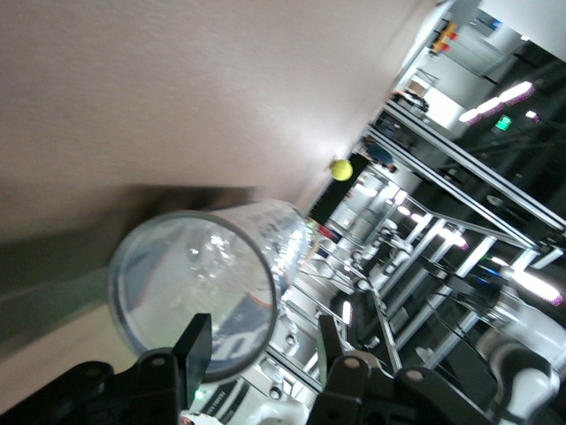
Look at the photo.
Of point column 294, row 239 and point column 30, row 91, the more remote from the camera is point column 294, row 239.
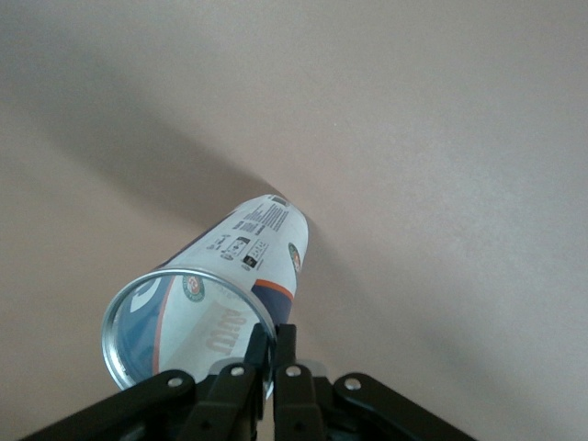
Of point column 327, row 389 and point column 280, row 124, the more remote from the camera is point column 280, row 124.
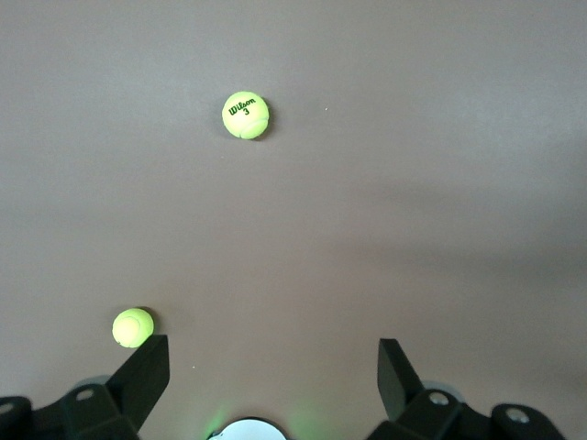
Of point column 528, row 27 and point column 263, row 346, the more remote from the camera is point column 263, row 346.
